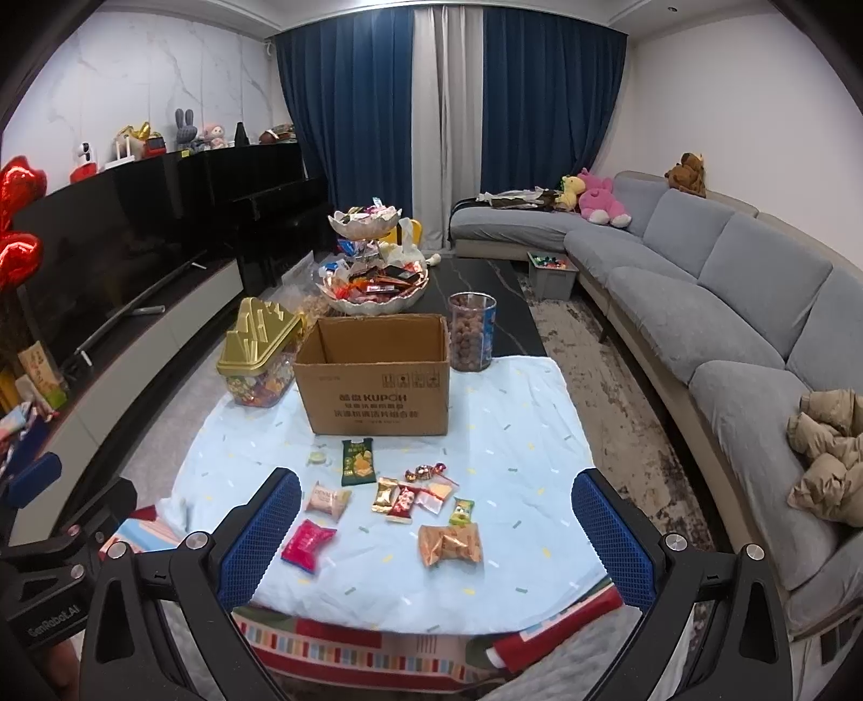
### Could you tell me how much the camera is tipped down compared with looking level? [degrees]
33°

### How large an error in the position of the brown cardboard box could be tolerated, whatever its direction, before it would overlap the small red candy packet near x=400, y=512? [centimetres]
10 centimeters

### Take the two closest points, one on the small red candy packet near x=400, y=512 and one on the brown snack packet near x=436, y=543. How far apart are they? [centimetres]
3 centimeters

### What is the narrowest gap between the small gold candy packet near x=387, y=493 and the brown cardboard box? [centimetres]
9 centimeters

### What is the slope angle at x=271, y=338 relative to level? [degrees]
54°

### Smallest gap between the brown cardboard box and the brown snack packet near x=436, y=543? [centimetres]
17 centimeters

